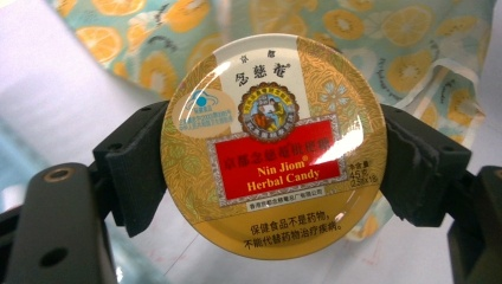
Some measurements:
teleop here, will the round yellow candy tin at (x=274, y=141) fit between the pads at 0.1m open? Yes.
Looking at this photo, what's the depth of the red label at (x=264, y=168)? 0.072m.
